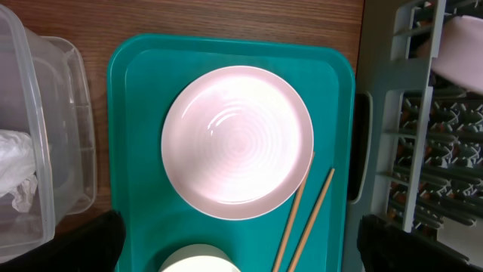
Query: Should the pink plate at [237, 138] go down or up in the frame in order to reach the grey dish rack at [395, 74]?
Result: up
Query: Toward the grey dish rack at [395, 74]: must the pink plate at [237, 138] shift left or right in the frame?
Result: right
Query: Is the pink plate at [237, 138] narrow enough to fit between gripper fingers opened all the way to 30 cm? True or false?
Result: True
